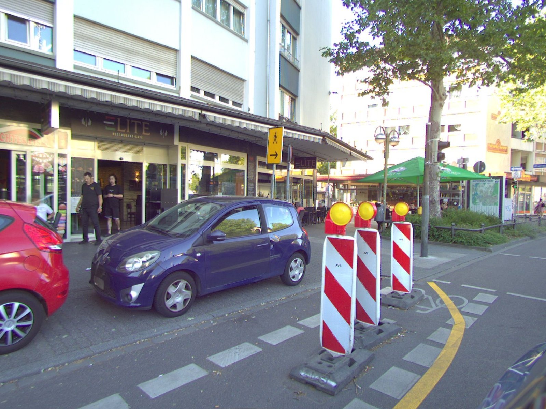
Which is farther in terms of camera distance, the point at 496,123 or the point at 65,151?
the point at 496,123

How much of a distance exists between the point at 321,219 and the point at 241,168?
9.48 m

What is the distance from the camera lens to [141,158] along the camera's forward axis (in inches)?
412

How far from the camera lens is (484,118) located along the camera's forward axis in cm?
3014

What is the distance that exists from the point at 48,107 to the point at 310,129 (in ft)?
25.6

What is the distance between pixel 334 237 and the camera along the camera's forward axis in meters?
11.8

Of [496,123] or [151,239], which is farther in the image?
[496,123]

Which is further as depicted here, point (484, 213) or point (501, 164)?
point (501, 164)

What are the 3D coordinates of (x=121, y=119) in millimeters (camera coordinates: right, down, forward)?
(-4279, -2311, 9246)

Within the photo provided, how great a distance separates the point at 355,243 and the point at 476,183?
918 cm

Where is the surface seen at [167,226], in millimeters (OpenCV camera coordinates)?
(-1519, 302, 4750)

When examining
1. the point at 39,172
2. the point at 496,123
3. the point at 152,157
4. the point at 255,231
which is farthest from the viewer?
the point at 496,123

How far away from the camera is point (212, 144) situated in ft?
38.9

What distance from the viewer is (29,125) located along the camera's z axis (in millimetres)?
7686

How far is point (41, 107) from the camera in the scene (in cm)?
764

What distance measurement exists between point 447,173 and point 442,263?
24.3ft

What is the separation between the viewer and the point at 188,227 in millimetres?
4810

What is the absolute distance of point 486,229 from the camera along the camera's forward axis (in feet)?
37.1

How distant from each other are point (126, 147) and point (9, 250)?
7635 mm

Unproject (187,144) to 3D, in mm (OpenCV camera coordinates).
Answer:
(-2788, -1891, 10812)

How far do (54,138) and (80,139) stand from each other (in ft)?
3.60

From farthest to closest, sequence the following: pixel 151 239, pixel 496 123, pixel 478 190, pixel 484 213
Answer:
pixel 496 123
pixel 478 190
pixel 484 213
pixel 151 239

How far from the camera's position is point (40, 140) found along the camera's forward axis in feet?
25.7
